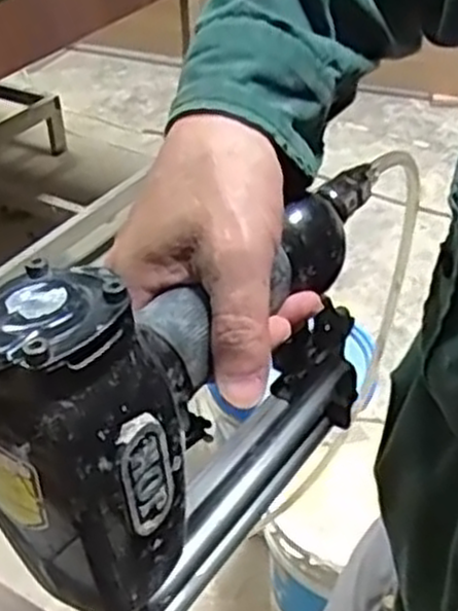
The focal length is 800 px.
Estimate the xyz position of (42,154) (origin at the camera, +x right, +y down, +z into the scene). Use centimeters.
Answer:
(-62.5, -49.7, 265.2)

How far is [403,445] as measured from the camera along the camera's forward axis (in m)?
0.425

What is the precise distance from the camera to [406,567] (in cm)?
40.4

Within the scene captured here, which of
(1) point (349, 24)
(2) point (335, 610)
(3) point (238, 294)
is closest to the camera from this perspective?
(3) point (238, 294)

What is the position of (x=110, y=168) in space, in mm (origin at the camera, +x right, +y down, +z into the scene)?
(-390, -442, 2606)

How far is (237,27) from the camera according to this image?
34.0cm

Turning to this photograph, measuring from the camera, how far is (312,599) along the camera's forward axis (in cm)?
108.9

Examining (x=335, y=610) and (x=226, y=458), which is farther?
(x=335, y=610)

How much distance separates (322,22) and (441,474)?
21.8 centimetres

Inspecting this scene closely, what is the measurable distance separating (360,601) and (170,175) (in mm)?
403

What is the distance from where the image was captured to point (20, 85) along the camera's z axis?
278.7 cm

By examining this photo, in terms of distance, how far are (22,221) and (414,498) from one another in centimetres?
214.1

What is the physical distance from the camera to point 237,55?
0.335 m

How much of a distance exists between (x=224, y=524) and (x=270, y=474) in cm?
4.1

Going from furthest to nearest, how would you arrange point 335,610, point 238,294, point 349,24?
point 335,610
point 349,24
point 238,294

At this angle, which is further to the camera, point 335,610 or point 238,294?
point 335,610

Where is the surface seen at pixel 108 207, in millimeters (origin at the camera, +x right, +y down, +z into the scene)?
(-325, -259, 2130)

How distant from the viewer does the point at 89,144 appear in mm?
2768

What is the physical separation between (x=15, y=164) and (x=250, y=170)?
238.6 cm

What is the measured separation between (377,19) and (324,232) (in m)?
0.106

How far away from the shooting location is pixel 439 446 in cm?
40.1

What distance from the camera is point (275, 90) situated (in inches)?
13.34
